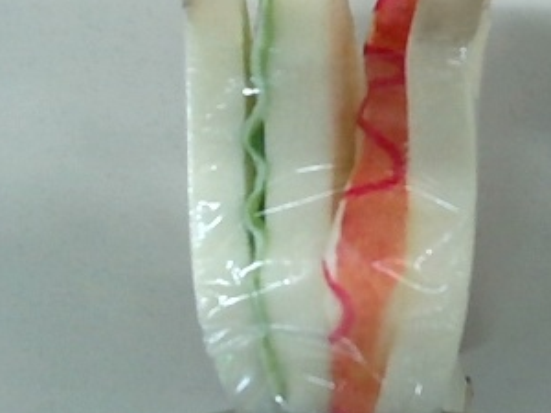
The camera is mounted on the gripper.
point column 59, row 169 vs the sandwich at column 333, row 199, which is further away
Out of point column 59, row 169 and the sandwich at column 333, row 199, the one further from the camera is point column 59, row 169.
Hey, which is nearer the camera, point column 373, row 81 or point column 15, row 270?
Of point column 373, row 81 and point column 15, row 270, nearest the camera position is point column 373, row 81.
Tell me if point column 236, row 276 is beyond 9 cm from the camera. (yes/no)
Yes
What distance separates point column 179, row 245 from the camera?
The estimated depth of point column 179, row 245 from the camera is 23.0 cm.
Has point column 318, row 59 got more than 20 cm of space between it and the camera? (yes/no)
No
